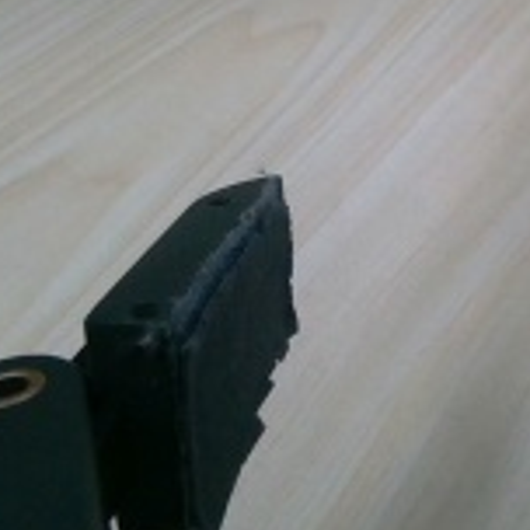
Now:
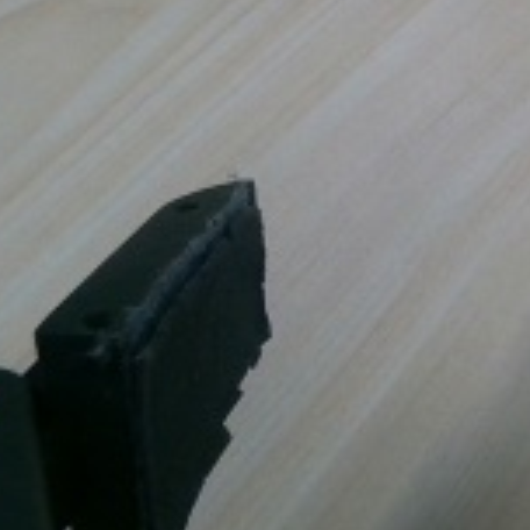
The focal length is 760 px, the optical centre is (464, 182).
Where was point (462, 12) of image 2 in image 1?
[418, 160]
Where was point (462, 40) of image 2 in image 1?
[419, 188]
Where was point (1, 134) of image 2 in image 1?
out of view
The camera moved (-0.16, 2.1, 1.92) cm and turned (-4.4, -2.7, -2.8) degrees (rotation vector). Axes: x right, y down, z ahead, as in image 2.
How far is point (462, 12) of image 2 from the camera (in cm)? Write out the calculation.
Same point in image 1: (418, 160)
Lens distortion: small
With the camera's turn undone = (418, 160) rotated by (4.4, 2.7, 2.8) degrees = (456, 100)
Disparity in y = 100 - 12 = 88 px
Pixels from centre = 100 - 182 = -82 px
Depth = (focal length * move down - pixels from centre * move ahead) / disparity = (760 * 2.1 - (-82) * 1.92) / 88 = (1596 - (-157.44)) / 88 = 1753.44 / 88 = 19.9 cm
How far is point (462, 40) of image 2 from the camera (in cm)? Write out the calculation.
Same point in image 1: (419, 188)
Lens distortion: small
With the camera's turn undone = (419, 188) rotated by (4.4, 2.7, 2.8) degrees = (456, 128)
Disparity in y = 128 - 40 = 88 px
Pixels from centre = 128 - 182 = -54 px
Depth = (focal length * move down - pixels from centre * move ahead) / disparity = (760 * 2.1 - (-54) * 1.92) / 88 = (1596 - (-103.68)) / 88 = 1699.68 / 88 = 19.3 cm
